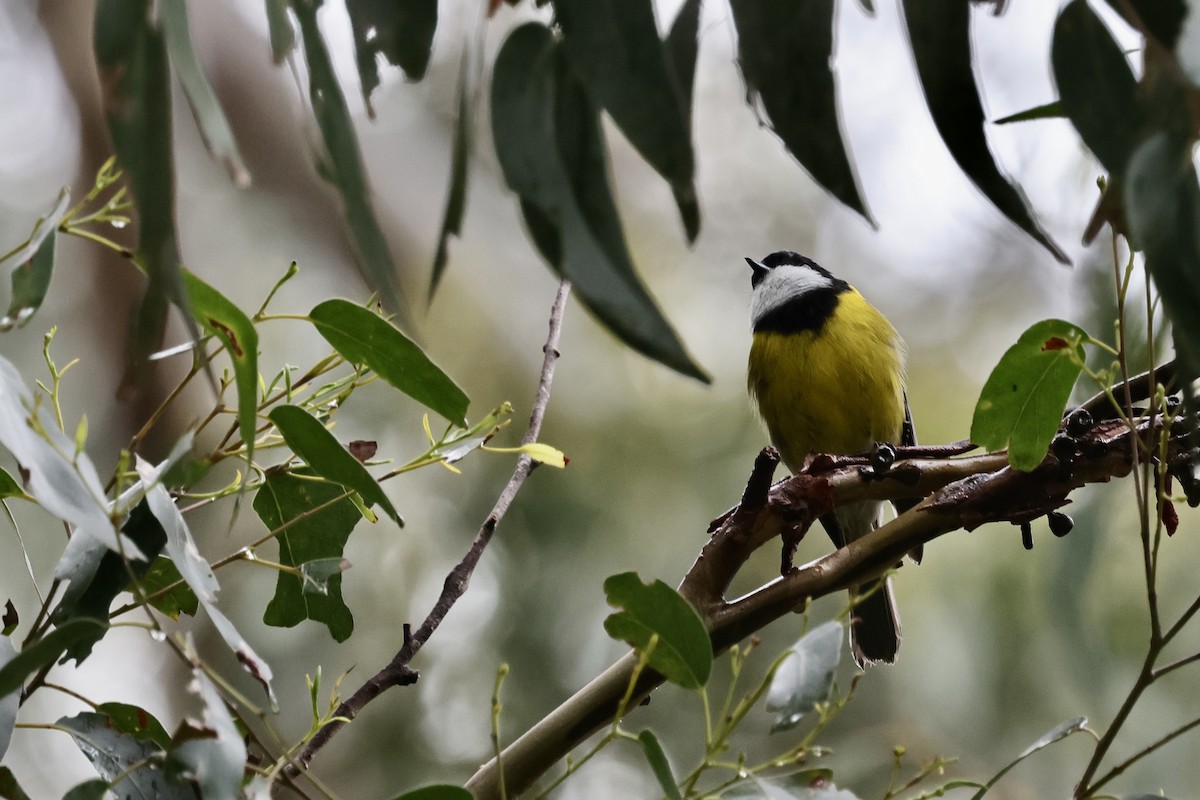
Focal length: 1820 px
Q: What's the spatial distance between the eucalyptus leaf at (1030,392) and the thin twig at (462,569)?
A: 25.0 centimeters.
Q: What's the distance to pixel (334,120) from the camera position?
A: 59.0 centimeters.
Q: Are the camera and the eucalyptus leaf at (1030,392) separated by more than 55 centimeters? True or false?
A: True.
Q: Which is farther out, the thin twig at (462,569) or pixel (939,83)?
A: The thin twig at (462,569).
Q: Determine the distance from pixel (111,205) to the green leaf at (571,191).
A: 22.3 centimeters.
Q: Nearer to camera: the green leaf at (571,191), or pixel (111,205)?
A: The green leaf at (571,191).
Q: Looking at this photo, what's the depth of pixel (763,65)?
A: 61.0 centimeters.
